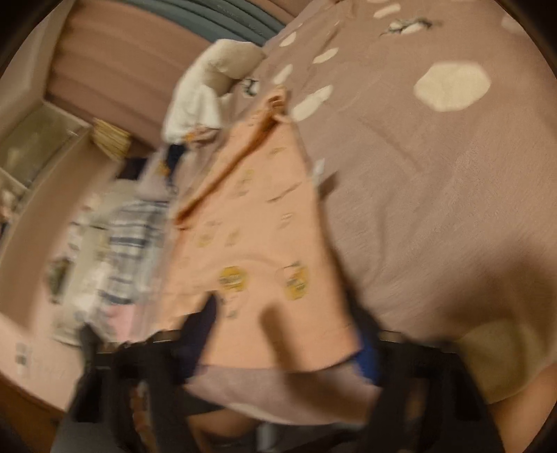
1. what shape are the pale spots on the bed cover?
roundish dots
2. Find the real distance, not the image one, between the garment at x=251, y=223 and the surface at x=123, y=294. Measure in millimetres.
833 millimeters
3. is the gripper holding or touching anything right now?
it seems to be at the near edge of the peach printed cloth, but it's too blurry to tell if it's gripping it.
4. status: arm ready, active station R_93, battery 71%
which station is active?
R_93
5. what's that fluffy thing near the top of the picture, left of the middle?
a white plush-looking thing
